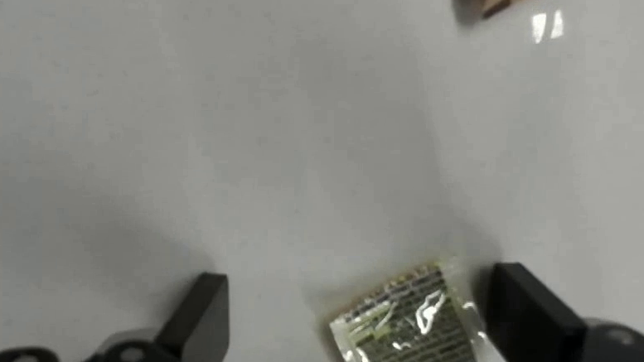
What's the camera's distance to pixel (259, 176)? Use a full sentence.
=> From the viewpoint of this photo, pixel (259, 176) is 151 mm away.
What's the depth to pixel (622, 112)? Use a full sentence.
=> The depth at pixel (622, 112) is 170 mm.
At what distance from the camera does pixel (354, 176) appear? Use a full sentence.
=> Pixel (354, 176) lies at roughly 156 mm from the camera.
How far would I have to move to get from pixel (447, 316) to pixel (622, 112) in a straight line? Use a full sentence.
=> Between pixel (447, 316) and pixel (622, 112), the distance is 70 mm.
distance camera pixel (365, 247)
Use a full sentence.
=> The camera is separated from pixel (365, 247) by 161 mm.
Pixel (484, 45) — depth? Use a full sentence.
=> By my estimate, pixel (484, 45) is 158 mm from the camera.
